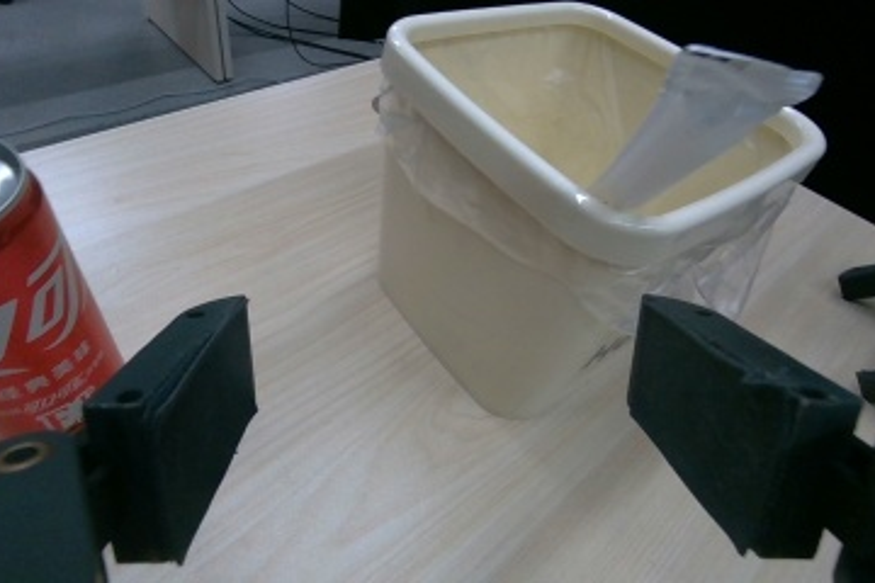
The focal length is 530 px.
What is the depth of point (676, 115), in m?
0.114
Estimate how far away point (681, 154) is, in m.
0.126
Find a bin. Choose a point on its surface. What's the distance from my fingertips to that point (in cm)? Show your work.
Where the fingertips would meet: pixel (448, 326), depth ≈ 11.4 cm
Bin: pixel (518, 268), depth ≈ 21.4 cm
Ahead = object depth - fingertip depth = 21.4 - 11.4 = 10.0 cm
Right of the fingertips ≈ 3.7 cm
Down from the fingertips ≈ -1.7 cm
Straight-line distance = √(ahead² + right² + down²) = √(10.0² + 3.7² + (-1.7)²) = 10.8 cm
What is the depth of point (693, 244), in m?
0.190
